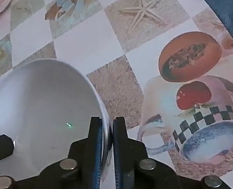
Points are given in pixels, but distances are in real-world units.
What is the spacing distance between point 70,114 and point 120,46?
3.02 inches

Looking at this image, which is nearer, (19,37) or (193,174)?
(193,174)

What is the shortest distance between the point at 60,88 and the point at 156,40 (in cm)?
8.8

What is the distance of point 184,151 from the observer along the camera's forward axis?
5.60 inches

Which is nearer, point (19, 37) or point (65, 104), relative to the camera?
point (65, 104)

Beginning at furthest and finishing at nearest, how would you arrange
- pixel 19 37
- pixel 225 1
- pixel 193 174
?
pixel 19 37 → pixel 225 1 → pixel 193 174

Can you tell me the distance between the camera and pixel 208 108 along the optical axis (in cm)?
14.3

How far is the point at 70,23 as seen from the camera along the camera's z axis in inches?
8.58

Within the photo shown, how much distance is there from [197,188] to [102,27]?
6.64 inches

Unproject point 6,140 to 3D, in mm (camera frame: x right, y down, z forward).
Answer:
(-88, 40, 153)

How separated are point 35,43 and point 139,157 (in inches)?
7.72

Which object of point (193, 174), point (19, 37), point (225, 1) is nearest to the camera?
point (193, 174)

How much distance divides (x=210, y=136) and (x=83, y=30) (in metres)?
0.156

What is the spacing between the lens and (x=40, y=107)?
6.28 inches

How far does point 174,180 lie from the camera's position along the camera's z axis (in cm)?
7.3

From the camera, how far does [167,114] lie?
0.154 meters

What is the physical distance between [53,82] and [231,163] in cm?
14.2

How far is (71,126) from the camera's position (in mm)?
148

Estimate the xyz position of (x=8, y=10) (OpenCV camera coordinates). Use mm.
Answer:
(-171, -130, 283)

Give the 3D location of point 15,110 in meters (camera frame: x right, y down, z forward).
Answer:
(-0.084, 0.015, 0.162)

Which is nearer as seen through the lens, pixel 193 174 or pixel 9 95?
pixel 193 174

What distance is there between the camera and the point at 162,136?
5.97 inches

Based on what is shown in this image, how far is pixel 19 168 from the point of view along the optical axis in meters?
0.153
